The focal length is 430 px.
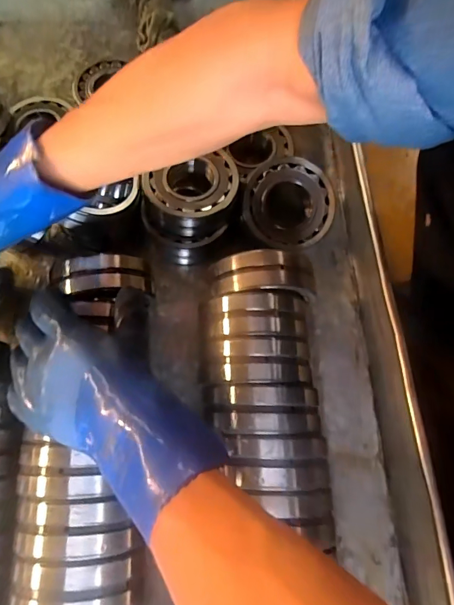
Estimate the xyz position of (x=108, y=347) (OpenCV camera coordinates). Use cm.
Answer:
(-10.1, 3.7, 36.0)

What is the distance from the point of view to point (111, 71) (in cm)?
61.5

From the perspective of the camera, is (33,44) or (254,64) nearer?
(254,64)

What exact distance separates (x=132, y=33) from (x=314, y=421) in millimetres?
687

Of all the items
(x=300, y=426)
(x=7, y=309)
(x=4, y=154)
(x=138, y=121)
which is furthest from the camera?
(x=7, y=309)

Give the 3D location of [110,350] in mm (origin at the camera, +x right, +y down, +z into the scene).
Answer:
(-99, 39, 359)

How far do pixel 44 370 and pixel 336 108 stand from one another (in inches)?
11.61

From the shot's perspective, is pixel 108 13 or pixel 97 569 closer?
pixel 97 569

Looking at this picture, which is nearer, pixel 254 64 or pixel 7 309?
pixel 254 64

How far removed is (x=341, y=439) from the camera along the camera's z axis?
0.495 m

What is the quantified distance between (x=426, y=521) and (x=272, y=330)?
0.210 metres

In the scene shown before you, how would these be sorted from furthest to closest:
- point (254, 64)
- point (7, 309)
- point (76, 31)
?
1. point (76, 31)
2. point (7, 309)
3. point (254, 64)

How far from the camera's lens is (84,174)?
33.5cm

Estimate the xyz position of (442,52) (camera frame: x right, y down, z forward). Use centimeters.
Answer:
(10.2, -11.9, 19.9)

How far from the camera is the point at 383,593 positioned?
0.470m

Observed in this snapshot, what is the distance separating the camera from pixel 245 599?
22.4cm

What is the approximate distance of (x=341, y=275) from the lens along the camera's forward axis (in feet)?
1.811

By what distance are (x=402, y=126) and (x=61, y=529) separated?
0.384 metres

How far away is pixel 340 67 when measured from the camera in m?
0.215

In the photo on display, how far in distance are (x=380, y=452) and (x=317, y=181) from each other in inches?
12.31

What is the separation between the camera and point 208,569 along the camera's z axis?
24.0cm

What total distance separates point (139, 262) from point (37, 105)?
331 millimetres

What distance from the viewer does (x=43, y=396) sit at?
0.350 metres
